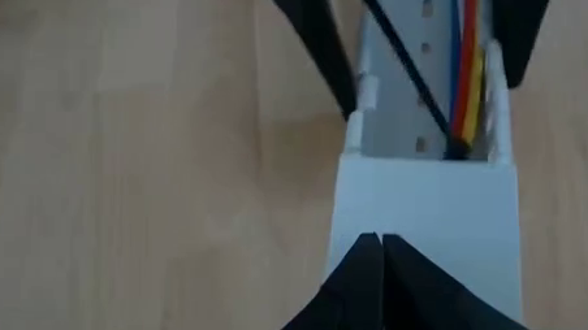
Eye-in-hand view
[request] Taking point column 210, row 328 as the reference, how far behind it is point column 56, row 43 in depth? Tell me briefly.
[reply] Depth difference is 8.8 centimetres.
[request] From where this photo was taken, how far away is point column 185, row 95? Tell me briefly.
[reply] I'd estimate 21.3 centimetres.
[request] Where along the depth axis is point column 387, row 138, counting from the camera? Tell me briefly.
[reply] Somewhere near 13.1 centimetres.
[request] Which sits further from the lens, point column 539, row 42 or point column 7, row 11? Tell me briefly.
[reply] Point column 7, row 11 lies farther out.
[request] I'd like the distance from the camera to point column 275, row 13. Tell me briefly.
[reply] Looks like 22.3 centimetres.
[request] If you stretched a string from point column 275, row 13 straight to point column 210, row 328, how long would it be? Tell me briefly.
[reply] roughly 15.4 centimetres
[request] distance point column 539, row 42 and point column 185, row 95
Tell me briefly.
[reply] About 16.6 centimetres apart.
